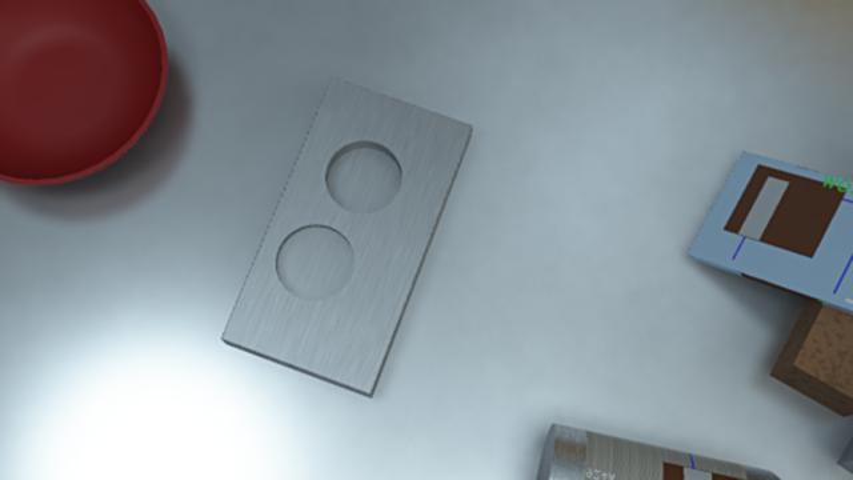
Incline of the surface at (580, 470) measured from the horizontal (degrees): 16
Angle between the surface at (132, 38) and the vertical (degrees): 47
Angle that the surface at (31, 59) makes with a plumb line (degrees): 90
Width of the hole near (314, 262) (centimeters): 4
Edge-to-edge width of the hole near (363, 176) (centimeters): 4
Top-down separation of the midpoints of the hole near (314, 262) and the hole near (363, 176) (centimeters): 5
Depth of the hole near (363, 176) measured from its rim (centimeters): 1
